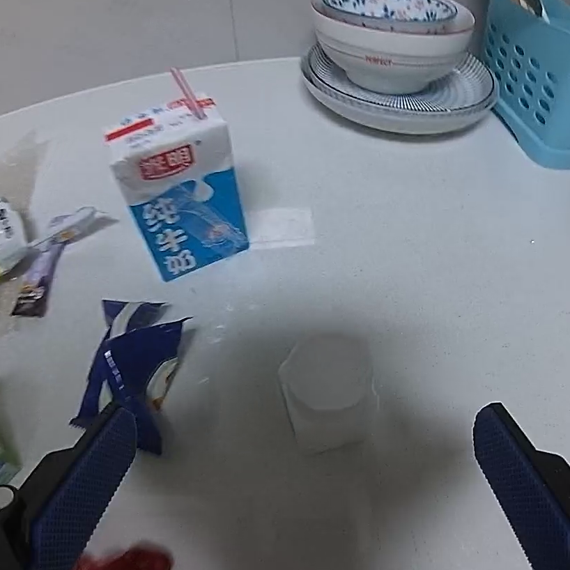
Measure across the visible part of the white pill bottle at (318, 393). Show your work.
Real span ≈ 3.7 cm
Edges: (284, 401), (373, 382)
Span in pixels = √((373 - 284)² + (401 - 382)²) = 91 px
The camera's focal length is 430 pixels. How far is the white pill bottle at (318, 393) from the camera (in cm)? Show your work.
Distance from the camera = focal length · real span / span in pixels = 430 · 3.7 / 91 = 17.5 cm
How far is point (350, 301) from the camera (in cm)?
27.0
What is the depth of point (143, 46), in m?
0.40
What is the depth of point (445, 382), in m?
0.24
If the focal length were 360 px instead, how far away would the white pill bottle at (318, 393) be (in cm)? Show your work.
Distance from the camera = focal length · real span / span in pixels = 360 · 3.7 / 91 = 14.6 cm
